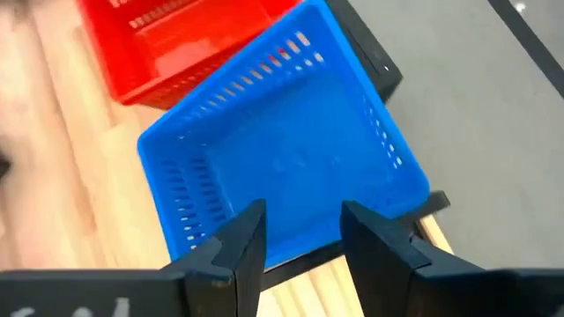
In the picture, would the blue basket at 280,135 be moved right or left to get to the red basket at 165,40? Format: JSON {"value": "left"}
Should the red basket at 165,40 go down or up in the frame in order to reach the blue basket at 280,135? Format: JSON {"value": "down"}
